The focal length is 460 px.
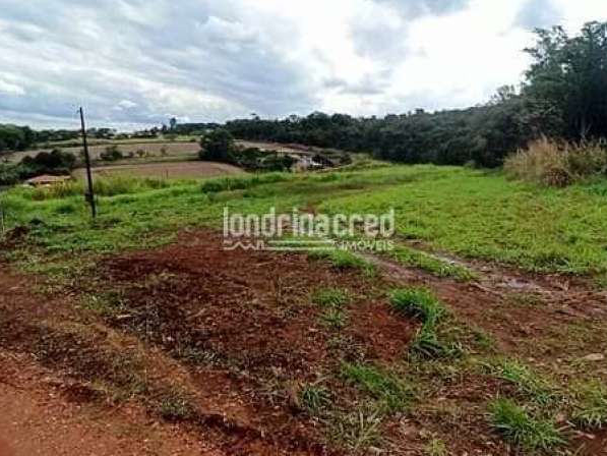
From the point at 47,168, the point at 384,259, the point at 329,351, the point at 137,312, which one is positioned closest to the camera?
the point at 329,351

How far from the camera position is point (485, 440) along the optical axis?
209cm

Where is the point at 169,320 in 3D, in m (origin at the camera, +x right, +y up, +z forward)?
(-0.96, -0.66, 3.33)

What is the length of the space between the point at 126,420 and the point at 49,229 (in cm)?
580

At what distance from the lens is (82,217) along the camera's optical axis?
27.9ft

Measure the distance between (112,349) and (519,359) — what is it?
2.50 metres

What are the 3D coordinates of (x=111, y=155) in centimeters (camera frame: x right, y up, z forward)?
(-961, 364, 2332)

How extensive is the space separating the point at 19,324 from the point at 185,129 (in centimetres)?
3528

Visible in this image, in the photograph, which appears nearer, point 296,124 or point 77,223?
point 77,223

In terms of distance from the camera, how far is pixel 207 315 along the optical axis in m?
3.40

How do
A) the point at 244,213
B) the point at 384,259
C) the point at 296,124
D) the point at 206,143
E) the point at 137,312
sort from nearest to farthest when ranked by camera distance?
the point at 137,312
the point at 384,259
the point at 244,213
the point at 206,143
the point at 296,124

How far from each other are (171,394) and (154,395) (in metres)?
0.09

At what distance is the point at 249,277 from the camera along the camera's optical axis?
433 centimetres

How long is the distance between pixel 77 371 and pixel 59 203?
8517 millimetres

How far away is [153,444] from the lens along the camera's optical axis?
6.74ft

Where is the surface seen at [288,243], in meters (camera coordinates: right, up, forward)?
(-0.19, -0.20, 5.88)

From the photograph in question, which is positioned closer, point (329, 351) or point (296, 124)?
point (329, 351)

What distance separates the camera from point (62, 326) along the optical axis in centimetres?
328

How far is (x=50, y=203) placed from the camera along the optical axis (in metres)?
10.4

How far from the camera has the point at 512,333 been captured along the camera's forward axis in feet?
10.4

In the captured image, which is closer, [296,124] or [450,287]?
[450,287]

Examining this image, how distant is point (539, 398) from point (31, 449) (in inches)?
95.6

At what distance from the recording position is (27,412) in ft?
7.61
